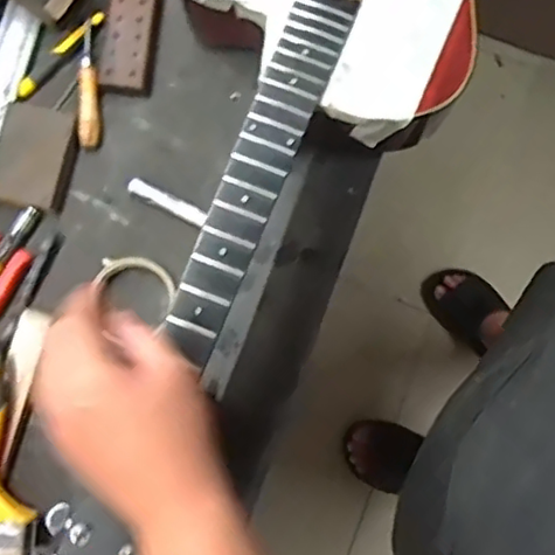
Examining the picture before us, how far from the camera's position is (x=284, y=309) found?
71.8cm

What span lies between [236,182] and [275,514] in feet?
3.280

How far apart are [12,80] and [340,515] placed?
3.485ft

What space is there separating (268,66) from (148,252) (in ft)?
0.735

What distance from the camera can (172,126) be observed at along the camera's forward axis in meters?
0.742

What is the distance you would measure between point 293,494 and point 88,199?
920 millimetres

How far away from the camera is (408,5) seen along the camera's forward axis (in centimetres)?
63.1

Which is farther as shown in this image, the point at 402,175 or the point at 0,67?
the point at 402,175

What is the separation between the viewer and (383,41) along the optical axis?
629 millimetres

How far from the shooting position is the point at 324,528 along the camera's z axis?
1437 mm

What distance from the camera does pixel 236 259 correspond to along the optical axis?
600mm

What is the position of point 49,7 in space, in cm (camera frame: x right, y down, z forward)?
(-23.0, -27.3, 71.1)

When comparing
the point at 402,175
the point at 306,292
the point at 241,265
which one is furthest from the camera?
the point at 402,175

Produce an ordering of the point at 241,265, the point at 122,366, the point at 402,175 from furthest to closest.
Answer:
1. the point at 402,175
2. the point at 241,265
3. the point at 122,366

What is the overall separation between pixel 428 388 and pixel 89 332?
1.126 m

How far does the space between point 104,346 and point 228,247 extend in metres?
0.179

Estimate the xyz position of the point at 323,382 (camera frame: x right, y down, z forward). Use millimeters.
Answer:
(95, 216, 1475)

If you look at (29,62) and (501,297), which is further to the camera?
(501,297)

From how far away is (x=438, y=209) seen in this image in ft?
4.772

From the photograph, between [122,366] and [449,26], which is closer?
[122,366]

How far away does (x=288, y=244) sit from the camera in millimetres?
711

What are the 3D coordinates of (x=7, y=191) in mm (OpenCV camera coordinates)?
(-269, -87, 715)

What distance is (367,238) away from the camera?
1426 millimetres
